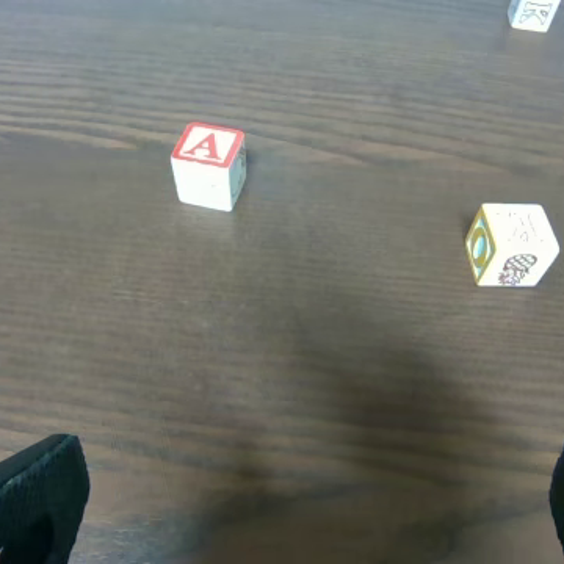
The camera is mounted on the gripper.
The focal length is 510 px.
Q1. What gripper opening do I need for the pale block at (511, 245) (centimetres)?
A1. 4.3 centimetres or so.

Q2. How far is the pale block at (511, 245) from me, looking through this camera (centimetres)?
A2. Roughly 23.0 centimetres.

